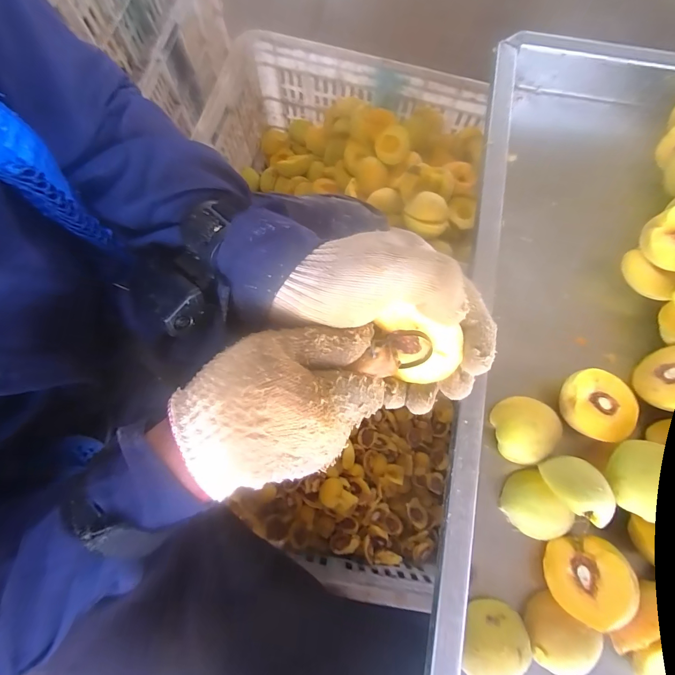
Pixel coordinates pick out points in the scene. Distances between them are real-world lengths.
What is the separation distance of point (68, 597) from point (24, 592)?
22 millimetres

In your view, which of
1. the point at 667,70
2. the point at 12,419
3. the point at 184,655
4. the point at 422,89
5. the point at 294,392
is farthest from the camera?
the point at 422,89

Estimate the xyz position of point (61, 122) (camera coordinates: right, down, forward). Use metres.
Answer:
(-0.177, -0.138, 0.229)

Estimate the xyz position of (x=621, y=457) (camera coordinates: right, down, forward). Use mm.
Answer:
(251, 106, 315)

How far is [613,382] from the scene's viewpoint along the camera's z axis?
13.24 inches

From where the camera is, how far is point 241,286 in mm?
227

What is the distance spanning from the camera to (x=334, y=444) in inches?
8.10

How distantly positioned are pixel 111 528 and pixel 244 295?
145mm

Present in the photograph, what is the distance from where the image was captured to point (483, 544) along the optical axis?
1.086 ft

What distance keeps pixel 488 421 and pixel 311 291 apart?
253 mm

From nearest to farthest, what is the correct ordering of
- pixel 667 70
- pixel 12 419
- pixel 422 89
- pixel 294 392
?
pixel 294 392 → pixel 12 419 → pixel 667 70 → pixel 422 89

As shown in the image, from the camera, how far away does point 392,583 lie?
0.444 metres

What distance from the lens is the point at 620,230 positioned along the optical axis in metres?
0.440

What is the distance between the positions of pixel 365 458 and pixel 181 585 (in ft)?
0.909

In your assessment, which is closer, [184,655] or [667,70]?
[184,655]

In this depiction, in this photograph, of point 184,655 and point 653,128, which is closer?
point 184,655

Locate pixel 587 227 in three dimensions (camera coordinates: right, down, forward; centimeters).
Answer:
(30.2, -13.3, 43.1)

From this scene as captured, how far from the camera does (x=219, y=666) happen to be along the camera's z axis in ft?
1.008

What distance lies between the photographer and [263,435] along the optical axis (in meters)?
0.193

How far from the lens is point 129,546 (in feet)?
0.650

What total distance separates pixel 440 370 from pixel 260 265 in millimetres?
131

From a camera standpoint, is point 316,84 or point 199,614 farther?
point 316,84

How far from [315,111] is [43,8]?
653mm
